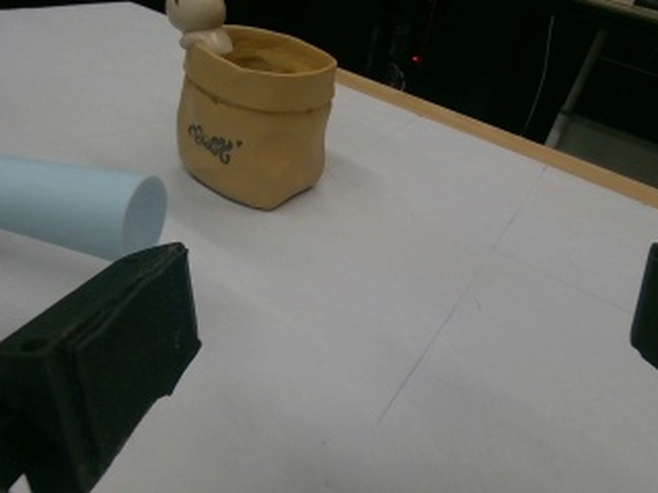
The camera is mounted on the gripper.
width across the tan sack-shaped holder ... 8cm.
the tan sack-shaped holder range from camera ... 21cm.
